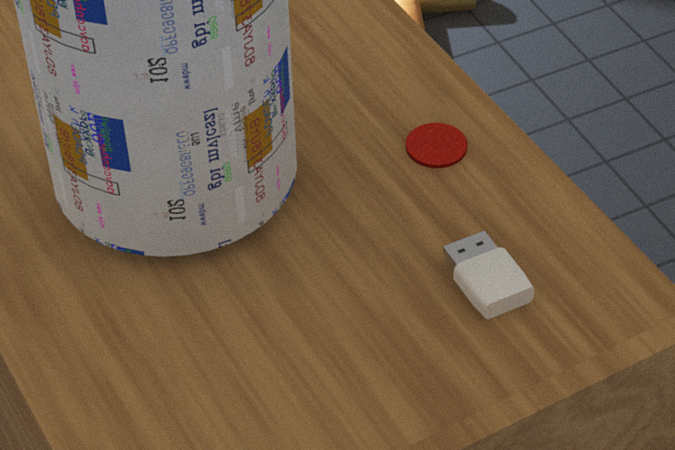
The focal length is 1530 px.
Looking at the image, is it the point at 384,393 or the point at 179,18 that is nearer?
the point at 179,18

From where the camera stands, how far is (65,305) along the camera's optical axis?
0.445 meters

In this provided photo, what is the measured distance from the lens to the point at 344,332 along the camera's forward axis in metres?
0.435

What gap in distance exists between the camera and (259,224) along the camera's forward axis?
0.456m

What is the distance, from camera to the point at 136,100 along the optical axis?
406 millimetres

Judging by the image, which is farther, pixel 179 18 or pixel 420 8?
pixel 420 8

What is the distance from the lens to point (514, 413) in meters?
0.414

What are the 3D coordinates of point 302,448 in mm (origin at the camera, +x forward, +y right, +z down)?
(408, -9, 59)

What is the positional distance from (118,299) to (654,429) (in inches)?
6.45

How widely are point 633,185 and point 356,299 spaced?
62.2 centimetres

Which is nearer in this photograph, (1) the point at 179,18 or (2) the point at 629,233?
(1) the point at 179,18

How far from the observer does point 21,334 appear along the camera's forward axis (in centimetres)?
43.7

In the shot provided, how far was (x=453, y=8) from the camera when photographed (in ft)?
3.798

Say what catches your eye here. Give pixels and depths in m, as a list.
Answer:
- coin (436,145): 0.486 m

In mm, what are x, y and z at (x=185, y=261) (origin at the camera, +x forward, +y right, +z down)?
(456, -45, 11)

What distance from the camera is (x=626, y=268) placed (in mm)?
451

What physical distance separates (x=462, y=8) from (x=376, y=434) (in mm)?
785

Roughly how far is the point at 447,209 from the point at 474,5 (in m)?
0.711
